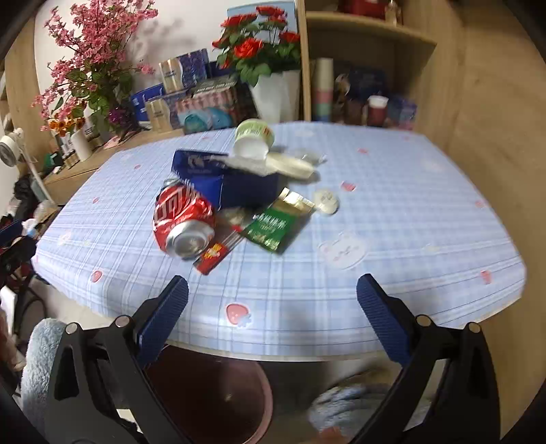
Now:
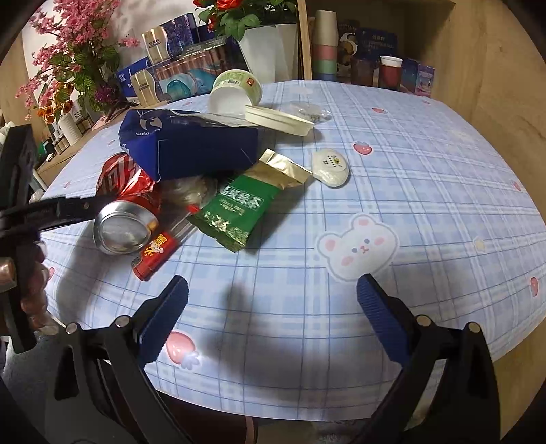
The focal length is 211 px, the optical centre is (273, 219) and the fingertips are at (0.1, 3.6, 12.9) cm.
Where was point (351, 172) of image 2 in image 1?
[339, 205]
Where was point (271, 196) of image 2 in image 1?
[291, 221]
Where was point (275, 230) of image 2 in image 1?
[292, 241]
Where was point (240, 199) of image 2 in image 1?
[272, 222]
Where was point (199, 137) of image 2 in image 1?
[244, 181]
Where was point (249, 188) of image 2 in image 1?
[277, 215]
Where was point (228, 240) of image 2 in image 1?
[265, 247]
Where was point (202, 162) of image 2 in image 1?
[245, 198]
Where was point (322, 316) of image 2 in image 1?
[323, 288]
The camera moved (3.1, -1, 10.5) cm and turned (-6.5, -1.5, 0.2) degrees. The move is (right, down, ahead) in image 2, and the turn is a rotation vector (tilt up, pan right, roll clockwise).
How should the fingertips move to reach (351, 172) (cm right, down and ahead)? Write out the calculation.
Match in image 1: (339, 205)
Lens distortion: small
With the camera's turn undone = (339, 205) rotated by (6.5, 1.5, -0.2) degrees = (346, 180)
Parallax in y = 180 - 172 = 8 px, too small to triangulate
Depth ≈ 20.6 cm
Right of the camera ≈ 8.1 cm
Down from the camera ≈ -4.8 cm
From the fingertips = (right, down, depth) - fingertips = (8.1, -4.8, 20.6) - (0.1, 3.6, 12.9) = (8.0, -8.4, 7.7) cm
Is that point where the fingertips would close? no
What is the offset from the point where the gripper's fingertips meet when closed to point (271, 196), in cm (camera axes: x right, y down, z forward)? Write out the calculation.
Match in image 1: (291, 221)
Lens distortion: small
With the camera's turn undone = (291, 221) rotated by (6.5, 1.5, -0.2) degrees = (297, 197)
Parallax in x = 297 - 271 = 26 px
Pixels from centre = 297 - 273 = 24 px
Depth = (focal length * move right - pixels from centre * move ahead) / parallax = (211 * 3.1 - 24 * 10.5) / 26 = (654.1 - 252) / 26 = 402.1 / 26 = 15.5 cm
Right of the camera = (x - centre x) * depth / focal length = (271 - 273) * 15.5 / 211 = -0.1 cm
Down from the camera = (y - centre y) * depth / focal length = (196 - 219) * 15.5 / 211 = -1.7 cm
From the fingertips = (right, down, depth) - fingertips = (-0.1, -1.7, 15.5) - (0.1, 3.6, 12.9) = (-0.2, -5.3, 2.6) cm
Is that point where the fingertips would close? no
